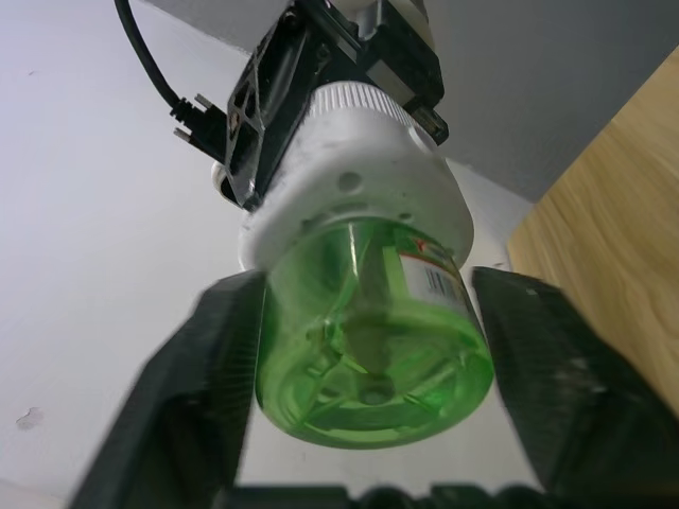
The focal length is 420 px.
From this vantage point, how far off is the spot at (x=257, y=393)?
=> 3.5in.
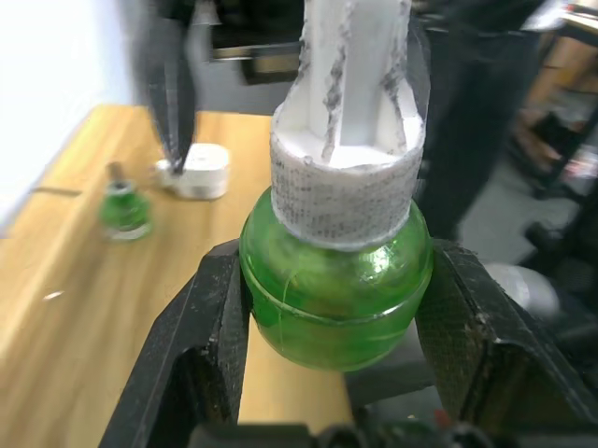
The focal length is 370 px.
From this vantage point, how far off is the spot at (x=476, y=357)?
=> 2.4in.
